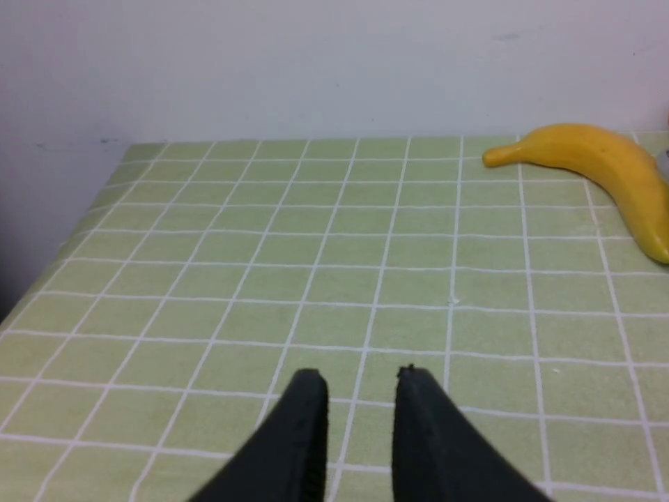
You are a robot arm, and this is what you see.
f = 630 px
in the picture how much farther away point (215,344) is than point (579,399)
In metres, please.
Estimated 0.065 m.
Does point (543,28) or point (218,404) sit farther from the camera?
Point (543,28).
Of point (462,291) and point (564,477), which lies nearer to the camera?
That would be point (564,477).
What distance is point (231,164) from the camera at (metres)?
I'd say 0.553 m.
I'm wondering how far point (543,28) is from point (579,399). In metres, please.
Just about 0.303 m.
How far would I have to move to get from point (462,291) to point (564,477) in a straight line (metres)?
Just about 0.133 m.
